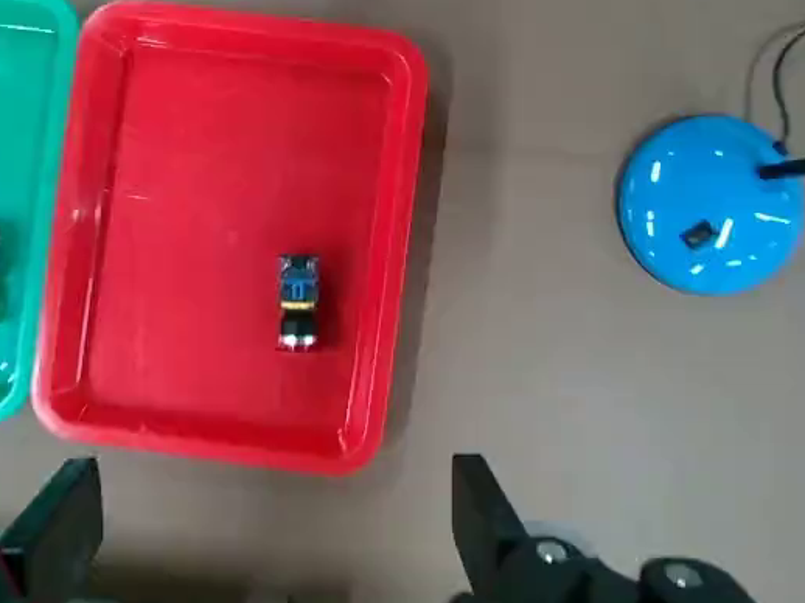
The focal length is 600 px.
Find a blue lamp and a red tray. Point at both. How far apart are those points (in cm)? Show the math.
Blue lamp: at (707, 193), depth ≈ 44.9 cm
Red tray: at (238, 142), depth ≈ 47.6 cm
Offset across the image ≈ 35.9 cm
Depth offset = 47.6 - 44.9 = 2.7 cm
Distance = √(offset across the image² + depth offset²) = √(35.9² + 2.7²) = 36.0 cm
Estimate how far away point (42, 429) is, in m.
0.476
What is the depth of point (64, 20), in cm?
45.1
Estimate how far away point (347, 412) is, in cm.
46.8
